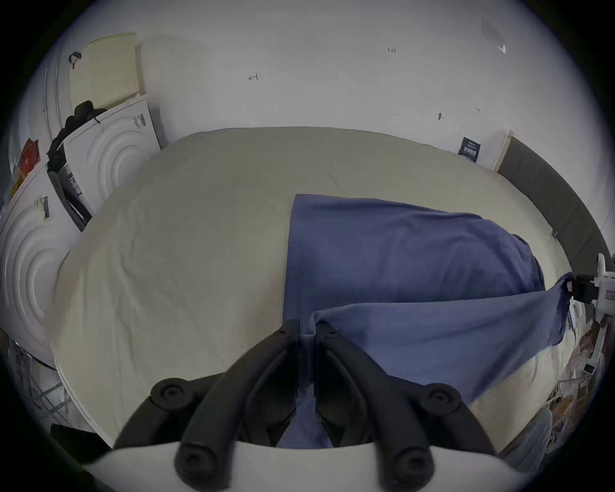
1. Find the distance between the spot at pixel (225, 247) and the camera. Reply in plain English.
The estimated depth of the spot at pixel (225, 247) from the camera is 25.1 centimetres.
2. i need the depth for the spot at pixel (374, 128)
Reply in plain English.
The spot at pixel (374, 128) sits 77.0 centimetres from the camera.
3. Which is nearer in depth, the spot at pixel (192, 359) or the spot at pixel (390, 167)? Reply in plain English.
Of the spot at pixel (192, 359) and the spot at pixel (390, 167), nearest the camera position is the spot at pixel (192, 359).
